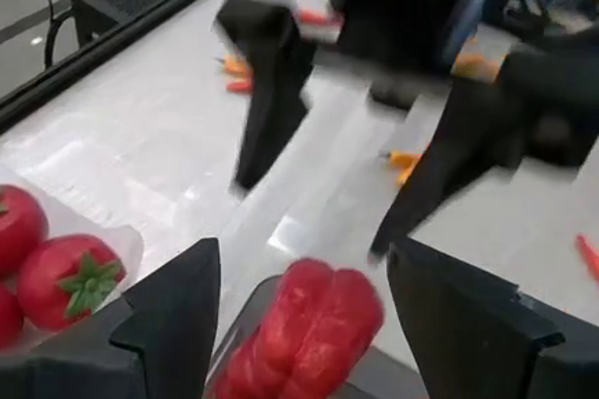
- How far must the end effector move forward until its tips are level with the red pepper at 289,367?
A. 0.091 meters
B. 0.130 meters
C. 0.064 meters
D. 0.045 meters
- A. 0.091 meters
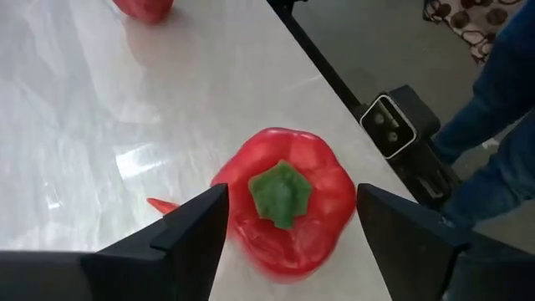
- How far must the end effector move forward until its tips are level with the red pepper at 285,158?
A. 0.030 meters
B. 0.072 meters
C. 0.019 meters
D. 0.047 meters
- A. 0.030 meters
